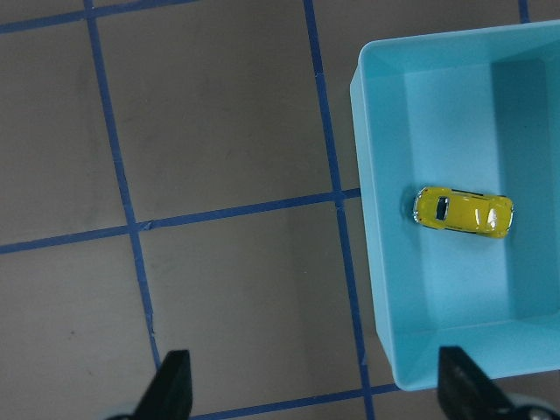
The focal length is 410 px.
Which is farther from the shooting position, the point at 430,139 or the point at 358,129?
the point at 430,139

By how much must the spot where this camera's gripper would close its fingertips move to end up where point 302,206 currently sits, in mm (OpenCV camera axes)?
(12, -62, 307)

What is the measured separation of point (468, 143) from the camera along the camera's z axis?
46.1 cm

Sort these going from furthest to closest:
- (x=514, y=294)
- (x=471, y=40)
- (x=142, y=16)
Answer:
(x=514, y=294) → (x=142, y=16) → (x=471, y=40)

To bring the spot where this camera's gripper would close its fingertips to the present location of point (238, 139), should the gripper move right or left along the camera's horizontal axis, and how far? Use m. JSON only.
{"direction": "left", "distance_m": 0.061}

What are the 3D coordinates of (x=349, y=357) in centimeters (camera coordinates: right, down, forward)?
(8.1, 17.6, 48.6)

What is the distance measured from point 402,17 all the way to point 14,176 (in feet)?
1.539

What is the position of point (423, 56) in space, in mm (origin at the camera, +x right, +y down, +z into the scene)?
(140, -152, 402)

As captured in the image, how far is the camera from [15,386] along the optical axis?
0.484 metres

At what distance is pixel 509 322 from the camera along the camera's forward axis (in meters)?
0.480

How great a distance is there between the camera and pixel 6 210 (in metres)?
0.462

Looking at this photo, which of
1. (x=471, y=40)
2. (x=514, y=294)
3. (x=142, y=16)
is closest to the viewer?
(x=471, y=40)

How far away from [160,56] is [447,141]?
33.4 cm

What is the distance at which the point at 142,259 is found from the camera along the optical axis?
470mm

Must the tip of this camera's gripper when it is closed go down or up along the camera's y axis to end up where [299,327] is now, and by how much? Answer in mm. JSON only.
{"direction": "down", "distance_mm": 82}

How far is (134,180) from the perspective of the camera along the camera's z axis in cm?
46.1

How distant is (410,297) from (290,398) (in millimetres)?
189

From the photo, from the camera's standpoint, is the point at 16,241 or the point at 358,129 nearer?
the point at 358,129

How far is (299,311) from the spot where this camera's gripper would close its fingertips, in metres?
0.326

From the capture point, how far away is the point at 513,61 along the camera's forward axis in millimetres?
452

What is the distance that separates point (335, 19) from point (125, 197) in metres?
0.307

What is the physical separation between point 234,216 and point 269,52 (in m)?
0.186

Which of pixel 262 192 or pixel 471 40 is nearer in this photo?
pixel 471 40

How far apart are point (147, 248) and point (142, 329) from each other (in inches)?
3.81

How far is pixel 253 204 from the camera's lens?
18.34 inches

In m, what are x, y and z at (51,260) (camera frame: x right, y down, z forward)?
(-0.266, 0.058, 0.469)

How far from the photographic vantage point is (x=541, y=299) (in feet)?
1.572
